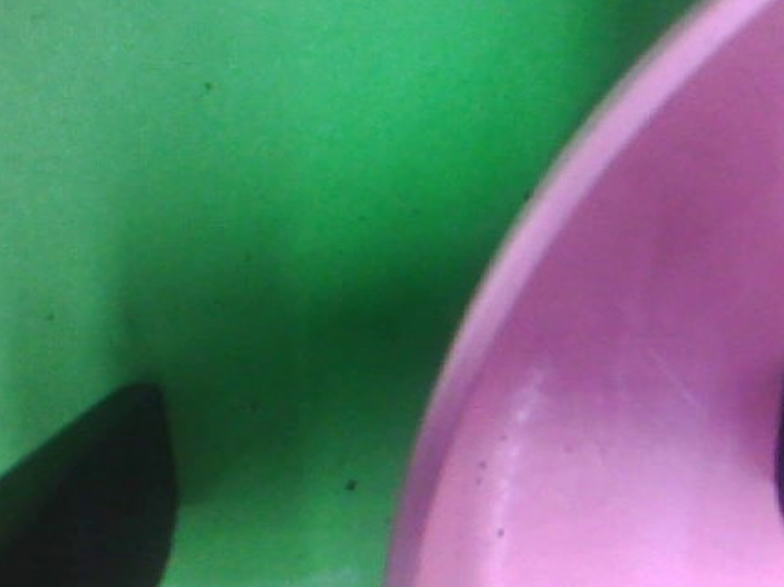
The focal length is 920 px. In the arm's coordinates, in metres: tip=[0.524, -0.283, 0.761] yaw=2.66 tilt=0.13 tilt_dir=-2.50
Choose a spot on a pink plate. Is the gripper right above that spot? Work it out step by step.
Pink plate: at (757, 194)
Going straight down, the gripper lands at: (463, 435)
Offset right in the picture ≈ 0.033 m
Offset up in the picture ≈ 0.034 m
Picture right, in the arm's axes = (cos(yaw), sin(yaw)) = (cos(2.66), sin(2.66)) = (-0.886, 0.463)
Picture up, in the arm's axes = (-sin(yaw), cos(yaw)) = (-0.463, -0.886)
Move = offset right × picture right + offset up × picture up = 0.033 × (-0.886, 0.463) + 0.034 × (-0.463, -0.886) = (-0.045, -0.015) m
Target = tip + move = (0.524, -0.283) + (-0.045, -0.015) = (0.479, -0.298) m
Distance to move = √((-0.045)² + (-0.015)²) = 0.047 m
Lined up (within 0.02 m)? 0.047 ≥ 0.02, so no
